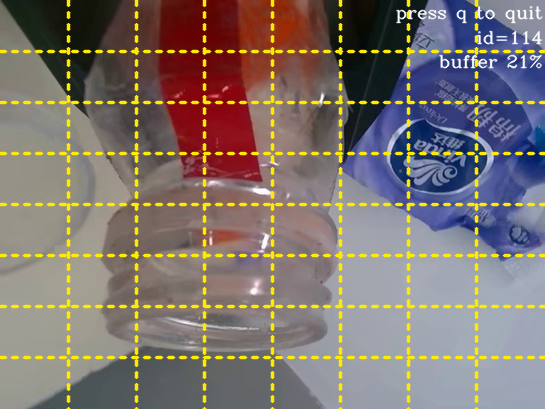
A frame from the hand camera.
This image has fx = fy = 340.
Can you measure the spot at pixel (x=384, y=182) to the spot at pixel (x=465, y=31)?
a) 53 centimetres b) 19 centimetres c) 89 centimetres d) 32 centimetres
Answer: b
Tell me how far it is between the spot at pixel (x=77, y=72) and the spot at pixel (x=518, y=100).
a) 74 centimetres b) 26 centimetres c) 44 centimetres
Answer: c
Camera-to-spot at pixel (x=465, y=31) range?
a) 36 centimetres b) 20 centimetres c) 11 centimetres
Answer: a
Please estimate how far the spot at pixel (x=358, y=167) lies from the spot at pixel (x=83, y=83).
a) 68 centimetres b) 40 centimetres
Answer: b
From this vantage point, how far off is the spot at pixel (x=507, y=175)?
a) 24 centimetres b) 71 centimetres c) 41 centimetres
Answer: c
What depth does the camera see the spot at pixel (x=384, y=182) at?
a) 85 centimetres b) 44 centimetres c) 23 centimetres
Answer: b
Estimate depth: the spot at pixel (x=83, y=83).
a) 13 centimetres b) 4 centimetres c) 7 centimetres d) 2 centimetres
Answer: c
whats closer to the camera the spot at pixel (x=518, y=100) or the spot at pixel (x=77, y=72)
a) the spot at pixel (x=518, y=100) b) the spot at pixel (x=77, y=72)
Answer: b
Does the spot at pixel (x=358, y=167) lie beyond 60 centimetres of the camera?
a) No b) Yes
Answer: a
